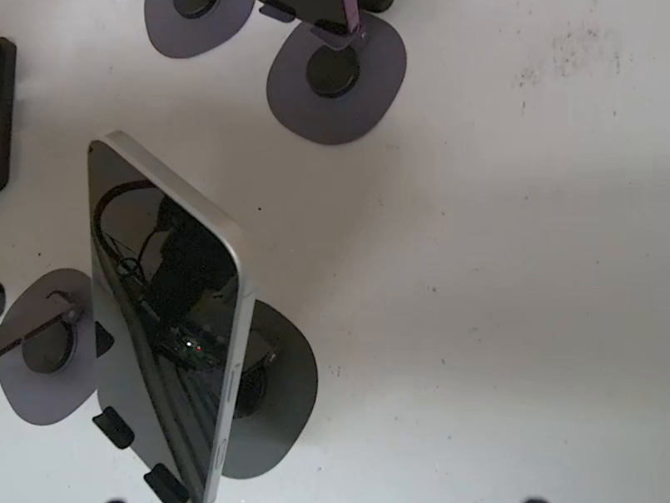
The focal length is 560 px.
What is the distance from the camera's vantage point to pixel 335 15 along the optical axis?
10.17 inches

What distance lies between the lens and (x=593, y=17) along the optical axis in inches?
11.73

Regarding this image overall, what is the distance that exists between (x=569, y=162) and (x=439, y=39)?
99 mm

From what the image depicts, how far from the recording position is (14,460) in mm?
335

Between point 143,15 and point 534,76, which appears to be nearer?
point 534,76

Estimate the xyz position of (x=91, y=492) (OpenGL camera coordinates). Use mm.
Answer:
(-136, -125, -318)

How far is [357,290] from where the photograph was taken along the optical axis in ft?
0.990

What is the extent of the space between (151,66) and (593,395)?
32.1 cm

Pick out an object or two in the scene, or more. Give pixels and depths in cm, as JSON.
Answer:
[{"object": "empty grey stand", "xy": [43, 395], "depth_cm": 33.9}]

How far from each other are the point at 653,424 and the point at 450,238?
4.60 inches

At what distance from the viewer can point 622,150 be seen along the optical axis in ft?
0.919

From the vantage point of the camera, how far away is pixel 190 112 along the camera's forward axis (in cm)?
35.6

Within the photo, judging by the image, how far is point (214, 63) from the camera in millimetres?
359

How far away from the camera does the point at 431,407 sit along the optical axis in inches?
11.00

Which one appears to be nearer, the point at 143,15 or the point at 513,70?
the point at 513,70

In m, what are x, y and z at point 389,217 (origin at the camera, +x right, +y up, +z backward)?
(0.030, 0.018, -0.305)

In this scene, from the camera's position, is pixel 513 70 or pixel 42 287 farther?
pixel 42 287

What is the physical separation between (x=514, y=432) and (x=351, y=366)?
0.082 m
